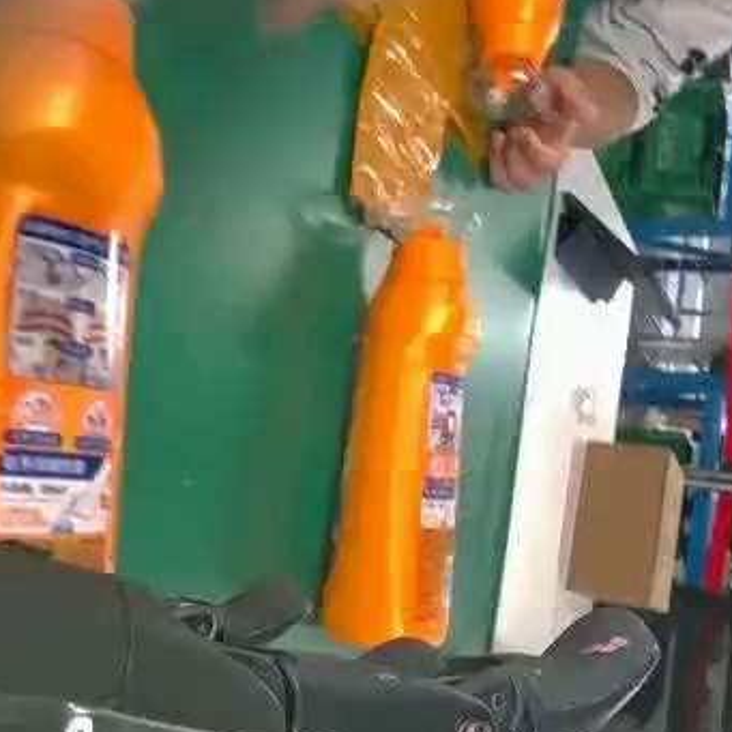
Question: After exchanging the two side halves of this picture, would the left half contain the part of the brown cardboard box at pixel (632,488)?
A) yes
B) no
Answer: A

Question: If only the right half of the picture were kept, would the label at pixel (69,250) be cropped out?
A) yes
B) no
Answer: A

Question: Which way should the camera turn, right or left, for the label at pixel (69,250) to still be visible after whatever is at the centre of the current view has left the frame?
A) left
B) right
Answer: A

